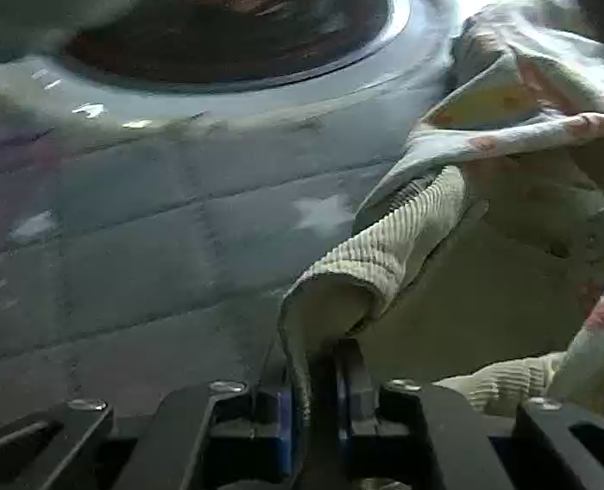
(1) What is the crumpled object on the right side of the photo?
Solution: A piece of patterned fabric, possibly a garment
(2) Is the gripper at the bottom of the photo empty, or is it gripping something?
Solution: Gripping something
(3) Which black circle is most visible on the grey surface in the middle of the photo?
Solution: None; the visible shape is a pale star
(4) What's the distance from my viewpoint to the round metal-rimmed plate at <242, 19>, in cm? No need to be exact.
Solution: It's about 38 cm away.
